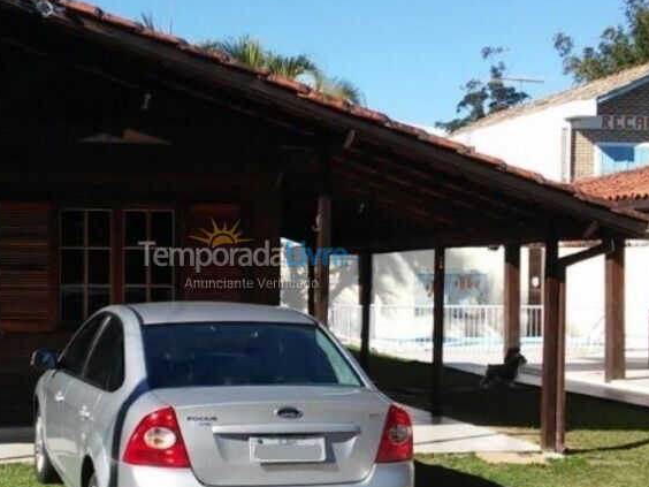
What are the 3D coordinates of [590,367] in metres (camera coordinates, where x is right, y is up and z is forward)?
(4.79, -2.25, 22.88)

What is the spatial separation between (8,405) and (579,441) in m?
5.74

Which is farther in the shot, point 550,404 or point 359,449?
point 550,404

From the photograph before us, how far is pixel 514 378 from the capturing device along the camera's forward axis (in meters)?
17.9

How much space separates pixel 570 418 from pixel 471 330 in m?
13.1

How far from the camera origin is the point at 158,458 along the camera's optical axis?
20.6 ft

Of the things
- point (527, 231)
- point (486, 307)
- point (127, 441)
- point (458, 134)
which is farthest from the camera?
point (458, 134)

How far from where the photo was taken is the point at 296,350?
7476 mm

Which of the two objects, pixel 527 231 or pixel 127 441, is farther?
pixel 527 231

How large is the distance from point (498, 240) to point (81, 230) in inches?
167

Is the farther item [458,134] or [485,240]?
[458,134]

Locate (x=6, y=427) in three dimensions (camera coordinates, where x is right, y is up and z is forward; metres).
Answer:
(-3.23, -1.87, 12.54)

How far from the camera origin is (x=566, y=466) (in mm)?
10939

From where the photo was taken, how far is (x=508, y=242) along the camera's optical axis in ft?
41.7

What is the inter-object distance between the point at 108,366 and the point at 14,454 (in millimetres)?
3903

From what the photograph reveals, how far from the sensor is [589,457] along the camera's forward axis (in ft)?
37.9

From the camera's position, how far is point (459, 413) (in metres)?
14.9

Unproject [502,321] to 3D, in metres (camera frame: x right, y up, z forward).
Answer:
(3.92, -1.74, 28.00)

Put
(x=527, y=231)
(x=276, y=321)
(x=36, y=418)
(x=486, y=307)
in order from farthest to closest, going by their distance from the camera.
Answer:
1. (x=486, y=307)
2. (x=527, y=231)
3. (x=36, y=418)
4. (x=276, y=321)

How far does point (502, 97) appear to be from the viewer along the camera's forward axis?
222 feet

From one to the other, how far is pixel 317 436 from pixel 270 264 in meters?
6.55

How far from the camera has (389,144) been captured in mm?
10753

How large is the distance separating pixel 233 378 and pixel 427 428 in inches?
256
